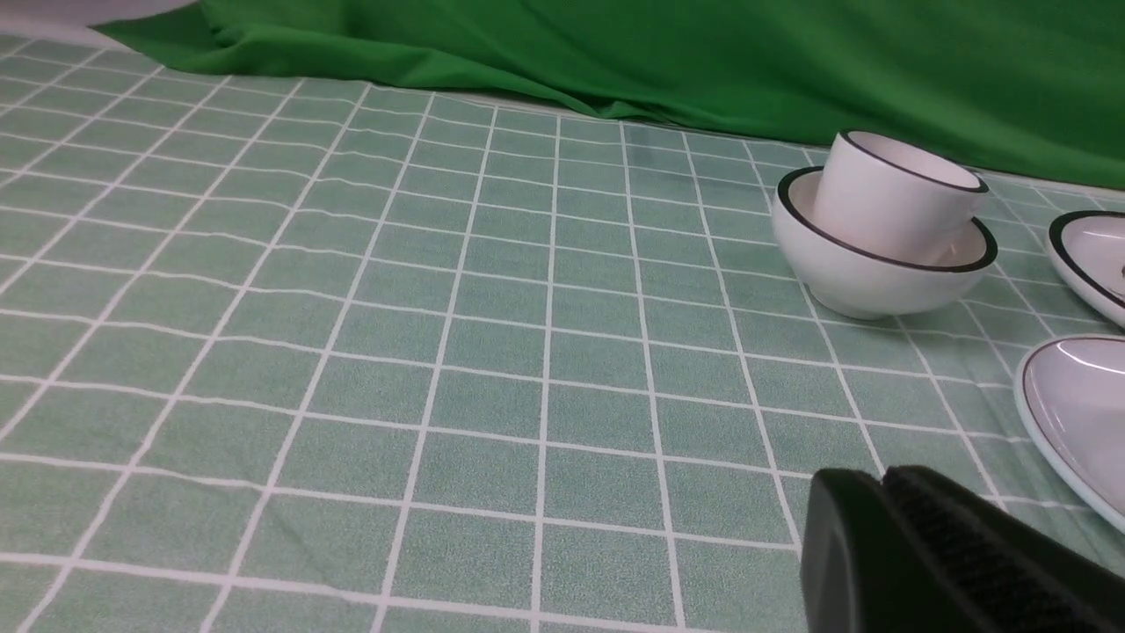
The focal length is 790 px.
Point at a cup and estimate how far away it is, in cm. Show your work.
Position in the image: (900, 196)
Opposite edges: (823, 171), (963, 228)
Size in the image = √((963 − 823)² + (228 − 171)²) = 151 px
Actual size ≈ 7.2 cm
Distance from the camera = focal length × actual size / size in the image = 790 × 7.2 / 151 = 37.7 cm
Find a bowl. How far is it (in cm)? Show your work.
Position in the image: (868, 287)
Opposite edges: (773, 222), (972, 287)
Size in the image = √((972 − 773)² + (287 − 222)²) = 209 px
Actual size ≈ 10.0 cm
Distance from the camera = focal length × actual size / size in the image = 790 × 10.0 / 209 = 37.8 cm
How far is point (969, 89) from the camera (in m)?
0.624
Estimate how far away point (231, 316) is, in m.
0.350
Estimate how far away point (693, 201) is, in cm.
51.8
